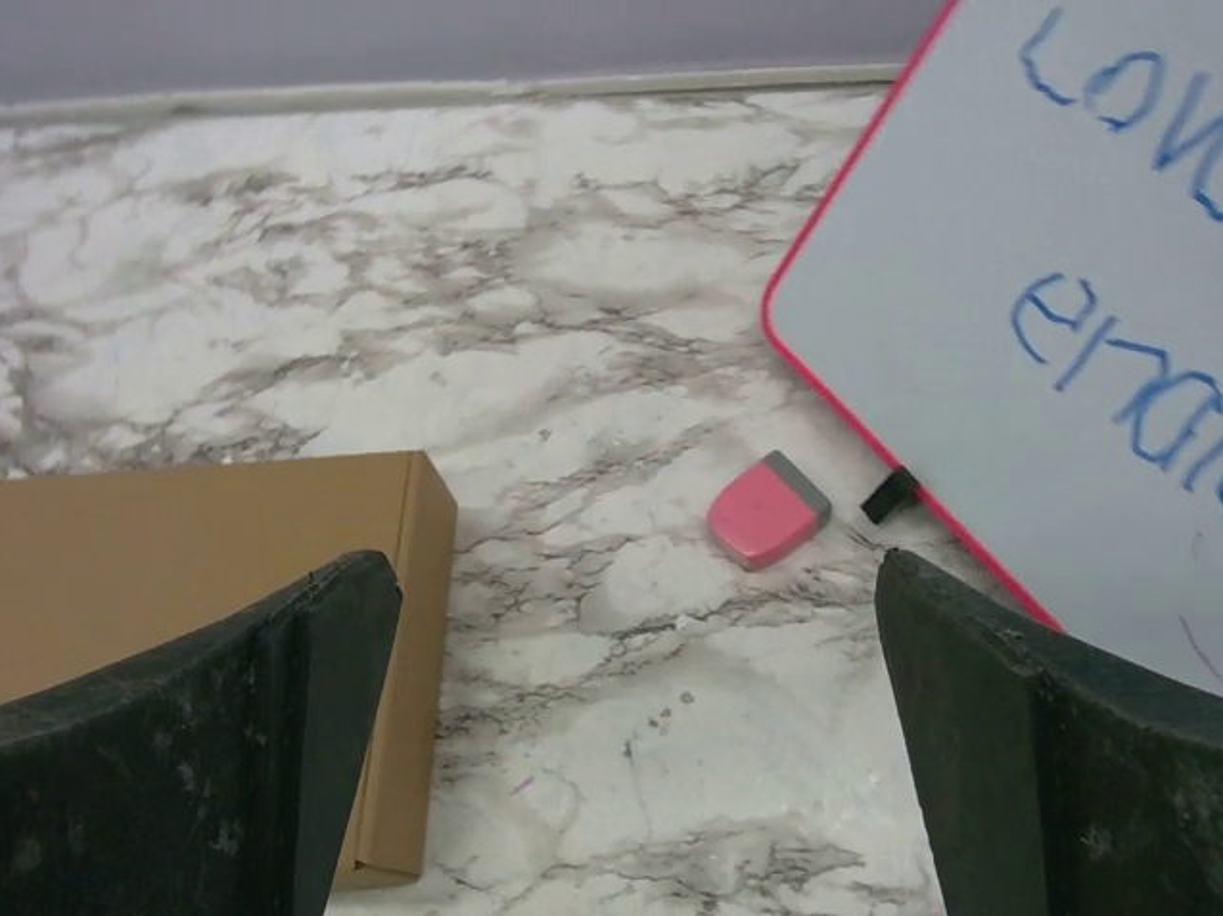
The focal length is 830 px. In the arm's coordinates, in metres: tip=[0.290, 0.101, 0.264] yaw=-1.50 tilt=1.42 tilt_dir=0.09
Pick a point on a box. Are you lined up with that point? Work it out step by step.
Box: pixel (45, 573)
Spot straight below the gripper: (704, 806)
Gap right in the picture ~ -0.296 m
Gap up in the picture ~ 0.092 m
Picture right, in the arm's axes = (cos(yaw), sin(yaw)) = (cos(-1.50), sin(-1.50)) = (0.071, -0.997)
Picture up, in the arm's axes = (-sin(yaw), cos(yaw)) = (0.997, 0.071)
Move = gap right * picture right + gap up * picture up = -0.296 * (0.071, -0.997) + 0.092 * (0.997, 0.071) = (0.071, 0.302) m
Target = tip + move = (0.290, 0.101) + (0.071, 0.302) = (0.361, 0.403) m
Length of the move = sqrt(0.071**2 + 0.302**2) = 0.310 m
Lined up (within 0.02 m)? 0.310 >= 0.02, so no
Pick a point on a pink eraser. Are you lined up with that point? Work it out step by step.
Pink eraser: pixel (773, 508)
Spot straight below the gripper: (704, 806)
Gap right in the picture ~ 0.038 m
Gap up in the picture ~ 0.133 m
Picture right, in the arm's axes = (cos(yaw), sin(yaw)) = (cos(-1.50), sin(-1.50)) = (0.071, -0.997)
Picture up, in the arm's axes = (-sin(yaw), cos(yaw)) = (0.997, 0.071)
Move = gap right * picture right + gap up * picture up = 0.038 * (0.071, -0.997) + 0.133 * (0.997, 0.071) = (0.135, -0.028) m
Target = tip + move = (0.290, 0.101) + (0.135, -0.028) = (0.425, 0.073) m
Length of the move = sqrt(0.135**2 + (-0.028)**2) = 0.138 m
Lined up (within 0.02 m)? 0.138 >= 0.02, so no
